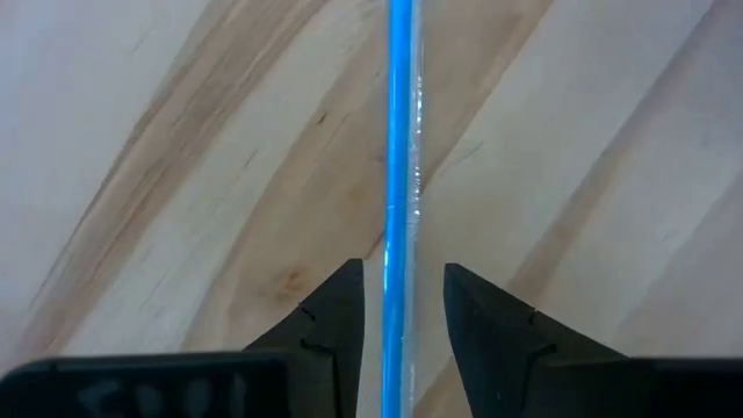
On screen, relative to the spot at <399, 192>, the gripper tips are lower.
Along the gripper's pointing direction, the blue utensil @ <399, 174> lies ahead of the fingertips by 2 cm.
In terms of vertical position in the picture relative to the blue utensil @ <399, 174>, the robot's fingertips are further down.
